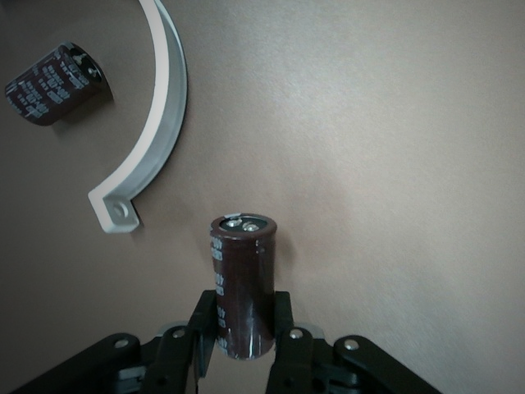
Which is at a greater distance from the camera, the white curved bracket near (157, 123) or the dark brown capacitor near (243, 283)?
The white curved bracket
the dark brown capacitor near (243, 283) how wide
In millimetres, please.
Roughly 26 mm
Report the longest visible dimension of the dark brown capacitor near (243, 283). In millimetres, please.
Roughly 66 mm
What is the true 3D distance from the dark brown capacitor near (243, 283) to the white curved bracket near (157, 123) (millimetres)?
Roughly 96 mm
